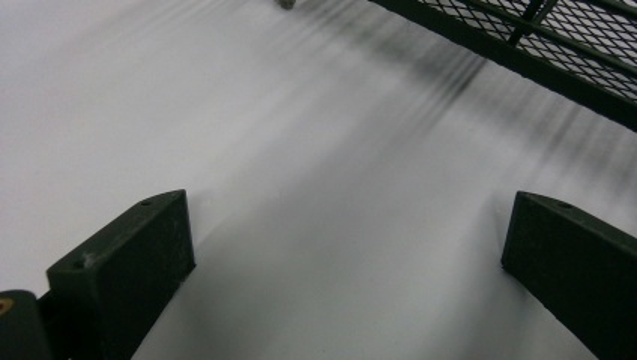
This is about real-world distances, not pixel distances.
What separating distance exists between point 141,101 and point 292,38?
0.080 m

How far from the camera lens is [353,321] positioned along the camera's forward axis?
111mm

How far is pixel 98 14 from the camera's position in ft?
0.568

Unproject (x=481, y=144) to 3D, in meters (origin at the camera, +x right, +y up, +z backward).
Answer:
(0.073, 0.016, -0.146)

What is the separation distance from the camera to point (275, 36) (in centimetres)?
17.1

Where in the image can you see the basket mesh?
(571, 45)

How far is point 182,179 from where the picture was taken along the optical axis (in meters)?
0.132

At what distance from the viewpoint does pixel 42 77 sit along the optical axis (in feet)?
0.505

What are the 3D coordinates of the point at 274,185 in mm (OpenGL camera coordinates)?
(-18, -2, -132)

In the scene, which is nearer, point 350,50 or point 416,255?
point 416,255

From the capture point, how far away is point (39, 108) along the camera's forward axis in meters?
0.146

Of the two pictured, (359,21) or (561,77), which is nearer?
(561,77)

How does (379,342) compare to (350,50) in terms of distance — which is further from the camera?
(350,50)

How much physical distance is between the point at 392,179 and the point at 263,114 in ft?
0.210

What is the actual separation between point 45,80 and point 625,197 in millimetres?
266

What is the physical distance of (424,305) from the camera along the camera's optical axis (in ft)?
0.374

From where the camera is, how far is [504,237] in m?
0.120

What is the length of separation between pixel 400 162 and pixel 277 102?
62mm
